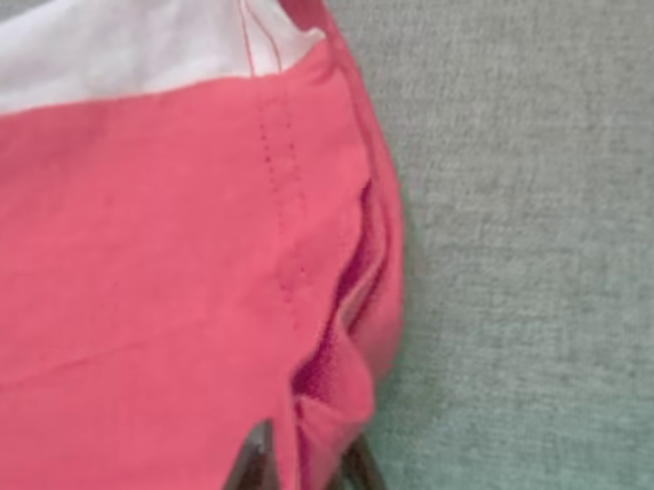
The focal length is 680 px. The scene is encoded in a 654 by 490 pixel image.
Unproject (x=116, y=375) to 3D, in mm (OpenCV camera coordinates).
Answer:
(-34, 21, 106)

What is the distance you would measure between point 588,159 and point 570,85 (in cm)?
1.8

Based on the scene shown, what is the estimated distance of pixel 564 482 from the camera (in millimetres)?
91

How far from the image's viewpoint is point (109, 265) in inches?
4.74

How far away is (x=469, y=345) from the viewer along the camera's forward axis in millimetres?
106

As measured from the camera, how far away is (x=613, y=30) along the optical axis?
0.140 m

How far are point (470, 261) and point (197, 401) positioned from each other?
0.050 metres

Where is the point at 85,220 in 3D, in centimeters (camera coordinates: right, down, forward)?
(-4.4, -0.4, 12.6)

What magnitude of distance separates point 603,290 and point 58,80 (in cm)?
11.0

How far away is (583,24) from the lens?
142 millimetres

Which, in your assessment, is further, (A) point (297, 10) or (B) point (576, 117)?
(A) point (297, 10)

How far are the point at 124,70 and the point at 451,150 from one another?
6.7cm

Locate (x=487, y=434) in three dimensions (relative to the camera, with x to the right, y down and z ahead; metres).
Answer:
(0.024, 0.028, 0.097)

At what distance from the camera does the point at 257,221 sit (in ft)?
0.392

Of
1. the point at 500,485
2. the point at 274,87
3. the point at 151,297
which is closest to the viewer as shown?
the point at 500,485

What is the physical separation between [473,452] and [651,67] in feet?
0.260

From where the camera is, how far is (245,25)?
144mm

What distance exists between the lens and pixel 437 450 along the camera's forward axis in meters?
0.097

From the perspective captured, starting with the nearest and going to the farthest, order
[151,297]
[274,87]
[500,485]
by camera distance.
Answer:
[500,485], [151,297], [274,87]

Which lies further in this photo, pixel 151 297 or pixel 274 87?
pixel 274 87

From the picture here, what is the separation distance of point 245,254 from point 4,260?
46 mm

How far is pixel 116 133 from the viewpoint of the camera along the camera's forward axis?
137 mm
